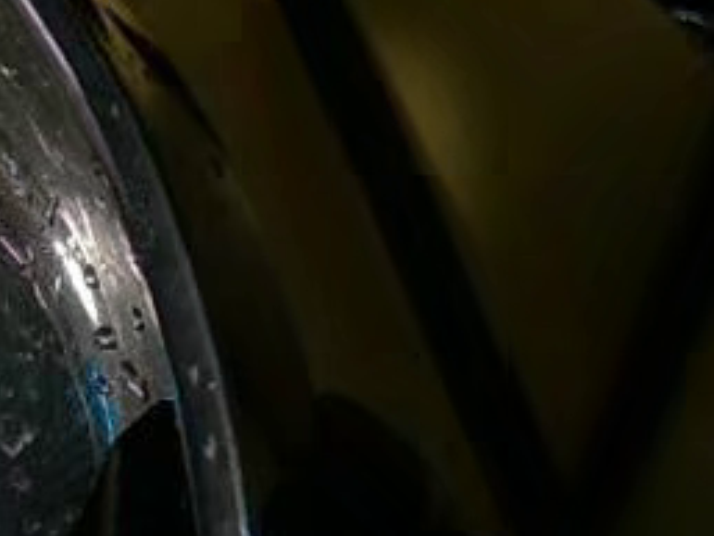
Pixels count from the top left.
how much deeper in the frame is point (640, 98) than point (34, 143)
I need it in inches.

1.0 in

If I drew a straight line from point (118, 176) to point (12, 143), how long would it be? I need it in inches.

1.9 in

Along the viewing direction, how far away is point (118, 176)? I need it in inches.

2.9 in

how far behind point (120, 315), depth-wise, is point (709, 409)? I need it in inches.

0.9 in

How far apart, point to point, are point (709, 409) and point (640, 98)? I need it in inches.

1.4 in

Find the distance between point (12, 143) and the camera. I need it in inches.

4.6 in

